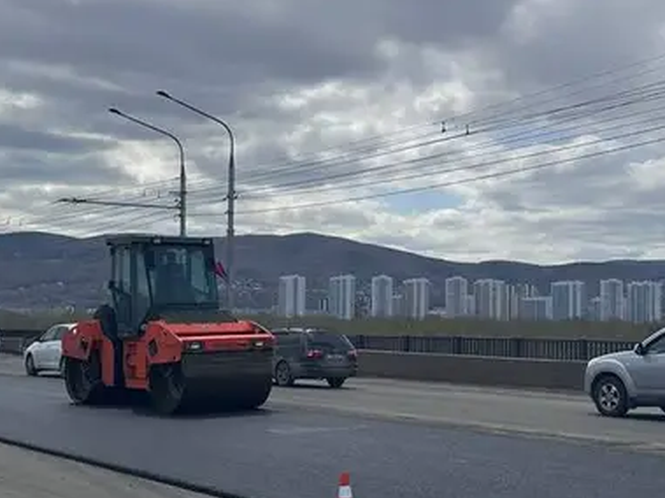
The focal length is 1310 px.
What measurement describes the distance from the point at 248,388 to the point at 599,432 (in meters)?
6.31

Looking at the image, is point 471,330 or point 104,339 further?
point 471,330

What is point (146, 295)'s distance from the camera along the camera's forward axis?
76.2ft

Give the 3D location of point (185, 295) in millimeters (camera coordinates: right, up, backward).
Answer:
(-2637, -833, -23431)

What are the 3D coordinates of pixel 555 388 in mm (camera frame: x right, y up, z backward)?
(5393, -3378, -31649)

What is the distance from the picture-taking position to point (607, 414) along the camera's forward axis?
22123mm

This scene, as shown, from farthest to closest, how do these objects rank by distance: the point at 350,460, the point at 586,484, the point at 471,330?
the point at 471,330
the point at 350,460
the point at 586,484

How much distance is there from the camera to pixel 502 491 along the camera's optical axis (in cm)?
1242

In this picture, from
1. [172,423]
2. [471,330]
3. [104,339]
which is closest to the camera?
[172,423]

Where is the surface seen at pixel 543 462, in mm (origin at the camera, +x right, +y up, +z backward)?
(2337, -2367, -14511)

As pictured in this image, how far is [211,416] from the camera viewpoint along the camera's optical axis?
854 inches

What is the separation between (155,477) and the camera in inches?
554

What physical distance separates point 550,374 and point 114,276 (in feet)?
41.0

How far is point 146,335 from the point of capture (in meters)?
22.8

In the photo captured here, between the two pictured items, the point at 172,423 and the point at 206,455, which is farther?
the point at 172,423

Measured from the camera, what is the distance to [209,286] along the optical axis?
2385 centimetres

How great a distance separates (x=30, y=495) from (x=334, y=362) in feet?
62.4

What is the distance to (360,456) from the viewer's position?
15.4 meters

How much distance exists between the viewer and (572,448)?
52.4ft

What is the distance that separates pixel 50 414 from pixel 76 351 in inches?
109

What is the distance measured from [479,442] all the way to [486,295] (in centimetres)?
6319

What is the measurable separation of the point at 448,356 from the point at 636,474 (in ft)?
73.0

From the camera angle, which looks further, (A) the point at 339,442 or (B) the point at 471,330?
(B) the point at 471,330
